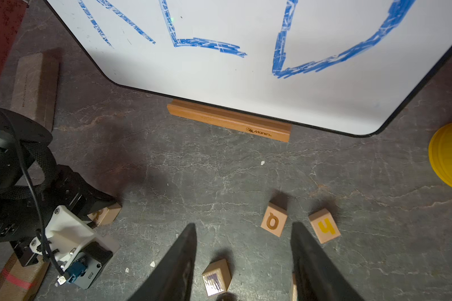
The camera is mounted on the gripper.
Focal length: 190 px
If the gripper slid straight sideways into the light-wood letter block near (321, 219), which side of the light-wood letter block near (321, 219), as the camera sees it, would take the hit, right or left?
a. right b. left
b.
If someone looks at a mirrored copy of this photo, which side, right or left, should they search for the light-wood letter block near (321, 219)?
a. left b. right
a.
Moving the whiteboard near (312, 43) which way, left or right, would make it more off-centre in the picture?
a. right b. left
a.
